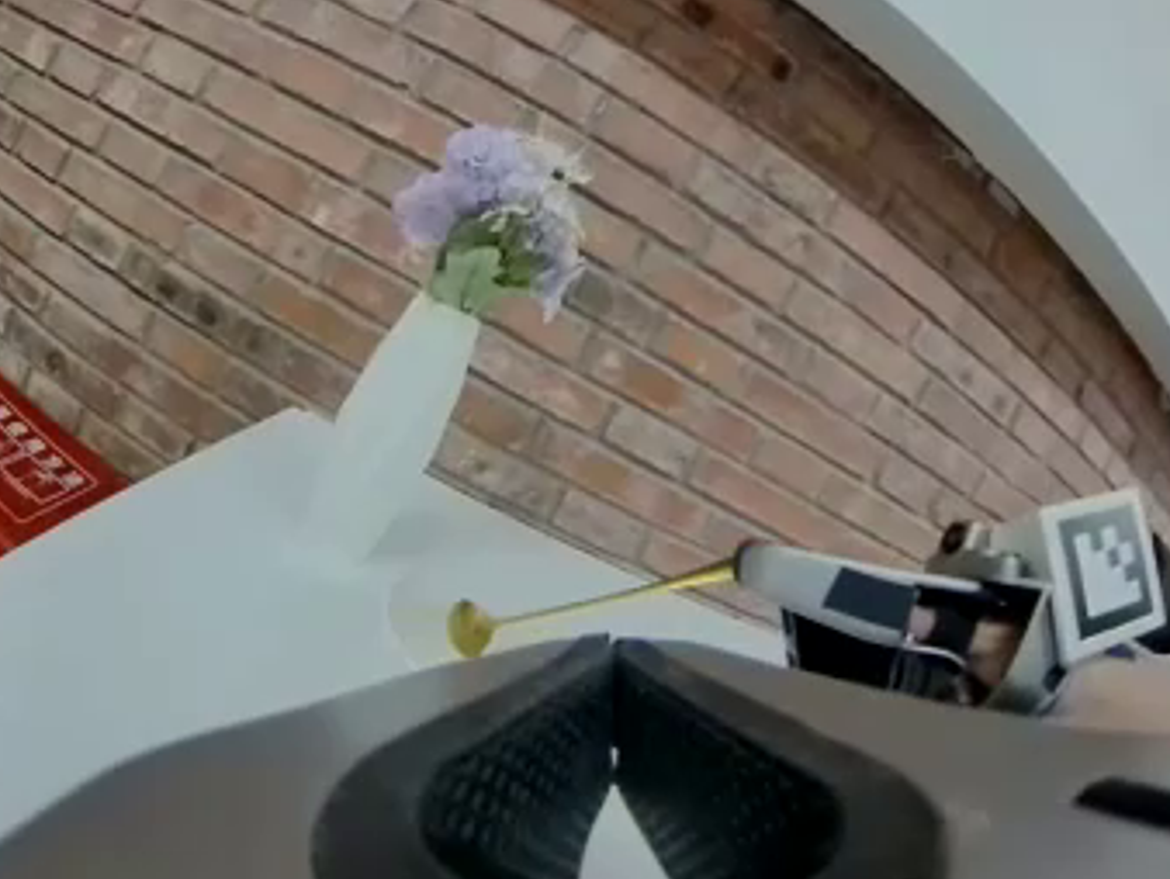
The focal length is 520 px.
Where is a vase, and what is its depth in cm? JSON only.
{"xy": [399, 403], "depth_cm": 34.5}
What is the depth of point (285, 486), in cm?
41.6
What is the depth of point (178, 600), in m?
0.249
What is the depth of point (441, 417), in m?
0.371
